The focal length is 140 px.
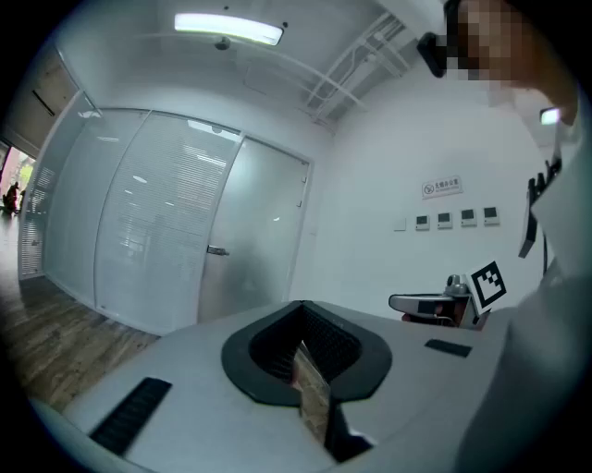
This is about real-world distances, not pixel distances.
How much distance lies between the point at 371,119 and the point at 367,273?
1.667m

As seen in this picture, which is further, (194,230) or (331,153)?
(331,153)

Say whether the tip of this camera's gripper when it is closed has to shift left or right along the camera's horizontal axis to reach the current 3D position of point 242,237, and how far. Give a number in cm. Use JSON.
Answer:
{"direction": "left", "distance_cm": 54.9}

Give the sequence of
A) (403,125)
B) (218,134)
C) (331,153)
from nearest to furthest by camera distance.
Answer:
(403,125) → (218,134) → (331,153)

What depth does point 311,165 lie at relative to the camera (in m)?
1.698

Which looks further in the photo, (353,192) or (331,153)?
(331,153)

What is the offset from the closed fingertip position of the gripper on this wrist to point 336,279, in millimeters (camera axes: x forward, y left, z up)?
(1103, -349, -355)

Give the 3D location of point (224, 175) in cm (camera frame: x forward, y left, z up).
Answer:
(124.2, 72.4, 59.8)

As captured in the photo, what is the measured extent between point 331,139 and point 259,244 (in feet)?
6.231

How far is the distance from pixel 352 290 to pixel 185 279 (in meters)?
1.481

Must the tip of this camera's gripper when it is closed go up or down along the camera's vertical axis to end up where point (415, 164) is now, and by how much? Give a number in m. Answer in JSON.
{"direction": "up", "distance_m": 0.555}

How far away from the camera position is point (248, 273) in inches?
53.52

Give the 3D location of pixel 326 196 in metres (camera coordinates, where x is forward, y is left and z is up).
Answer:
(1.679, -0.361, 0.479)

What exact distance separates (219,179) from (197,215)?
0.411 metres

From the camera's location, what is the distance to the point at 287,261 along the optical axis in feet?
5.087

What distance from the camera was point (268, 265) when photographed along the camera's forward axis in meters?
1.456

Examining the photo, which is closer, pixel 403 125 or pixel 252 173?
pixel 403 125

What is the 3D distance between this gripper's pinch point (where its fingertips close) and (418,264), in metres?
0.901

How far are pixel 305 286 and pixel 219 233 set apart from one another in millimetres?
1112

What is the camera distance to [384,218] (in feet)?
3.091

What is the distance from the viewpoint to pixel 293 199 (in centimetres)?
160.3

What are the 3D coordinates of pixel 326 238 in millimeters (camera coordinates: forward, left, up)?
(1476, -322, -44)

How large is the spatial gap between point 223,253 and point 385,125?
205.4 centimetres

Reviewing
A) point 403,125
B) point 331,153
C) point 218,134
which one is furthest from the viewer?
point 331,153

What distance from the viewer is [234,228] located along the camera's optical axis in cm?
131.1

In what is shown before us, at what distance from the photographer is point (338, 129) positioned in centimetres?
179.0

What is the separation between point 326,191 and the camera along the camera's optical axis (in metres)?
1.686
